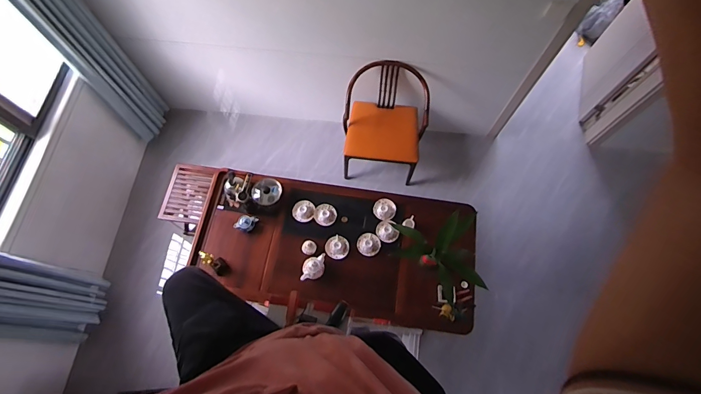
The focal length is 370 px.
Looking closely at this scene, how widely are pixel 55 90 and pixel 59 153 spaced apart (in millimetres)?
363

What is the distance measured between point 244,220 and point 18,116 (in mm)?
1356

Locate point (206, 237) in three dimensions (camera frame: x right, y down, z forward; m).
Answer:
(-0.802, 0.228, 2.047)

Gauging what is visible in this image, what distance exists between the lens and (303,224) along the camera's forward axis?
6.898ft

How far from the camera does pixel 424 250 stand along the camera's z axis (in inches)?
74.42

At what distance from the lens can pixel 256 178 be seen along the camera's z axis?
2.134 metres

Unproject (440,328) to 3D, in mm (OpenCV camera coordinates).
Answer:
(486, 711, 1979)

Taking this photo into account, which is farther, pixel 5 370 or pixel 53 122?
pixel 53 122

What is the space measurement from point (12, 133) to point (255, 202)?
4.508 ft

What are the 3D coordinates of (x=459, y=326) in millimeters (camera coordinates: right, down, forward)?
(581, 691, 1962)

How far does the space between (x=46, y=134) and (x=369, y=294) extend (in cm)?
205.6

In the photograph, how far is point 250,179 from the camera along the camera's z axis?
2122 millimetres

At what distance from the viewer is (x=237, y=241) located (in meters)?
2.066

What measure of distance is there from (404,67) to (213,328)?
7.175 feet

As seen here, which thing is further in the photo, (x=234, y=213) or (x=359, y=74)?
(x=359, y=74)

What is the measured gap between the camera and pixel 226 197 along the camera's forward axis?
7.029 feet

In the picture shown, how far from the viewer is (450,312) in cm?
195.9

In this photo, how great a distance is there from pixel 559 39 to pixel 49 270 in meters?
3.149

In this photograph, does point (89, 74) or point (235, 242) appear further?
point (89, 74)

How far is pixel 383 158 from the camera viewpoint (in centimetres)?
272.0

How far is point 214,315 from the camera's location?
72.2 centimetres
